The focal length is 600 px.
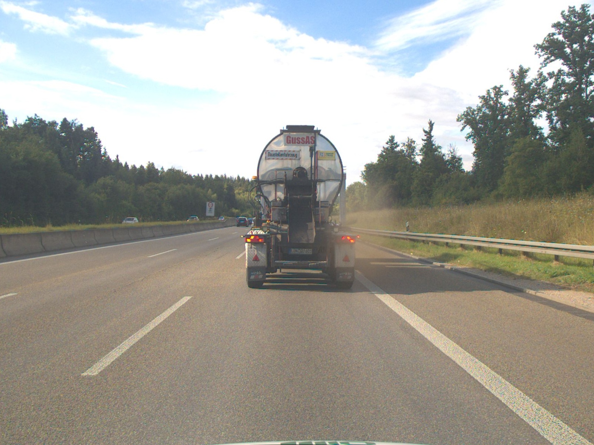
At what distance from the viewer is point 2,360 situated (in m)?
6.39

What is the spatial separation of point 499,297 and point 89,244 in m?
23.8

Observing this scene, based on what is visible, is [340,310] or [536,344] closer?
[536,344]

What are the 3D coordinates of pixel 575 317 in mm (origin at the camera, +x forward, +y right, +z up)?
(9628, 4463, -1462)

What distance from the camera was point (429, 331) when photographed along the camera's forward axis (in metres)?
8.33

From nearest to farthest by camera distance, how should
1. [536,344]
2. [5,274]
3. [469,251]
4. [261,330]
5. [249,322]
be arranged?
[536,344] < [261,330] < [249,322] < [5,274] < [469,251]

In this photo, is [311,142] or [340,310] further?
[311,142]

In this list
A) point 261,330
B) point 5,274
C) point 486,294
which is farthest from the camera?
point 5,274

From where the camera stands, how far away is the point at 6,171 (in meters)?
65.3

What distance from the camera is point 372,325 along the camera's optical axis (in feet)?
28.7

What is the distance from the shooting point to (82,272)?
16633 millimetres

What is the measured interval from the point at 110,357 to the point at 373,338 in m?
3.30

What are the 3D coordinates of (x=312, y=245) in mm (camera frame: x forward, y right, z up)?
(13057, 328, -482)

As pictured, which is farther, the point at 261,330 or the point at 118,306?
the point at 118,306

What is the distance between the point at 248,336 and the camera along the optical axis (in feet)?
25.6

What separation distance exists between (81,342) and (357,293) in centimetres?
654

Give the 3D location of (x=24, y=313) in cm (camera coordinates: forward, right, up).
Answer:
(952, -432, -138)

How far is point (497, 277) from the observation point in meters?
16.0

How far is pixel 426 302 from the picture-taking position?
11.3 meters

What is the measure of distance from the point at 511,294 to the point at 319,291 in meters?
4.03

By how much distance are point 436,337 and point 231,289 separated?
6.13 meters

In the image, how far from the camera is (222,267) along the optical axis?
18.7m

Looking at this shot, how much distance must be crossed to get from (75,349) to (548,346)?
18.6 ft
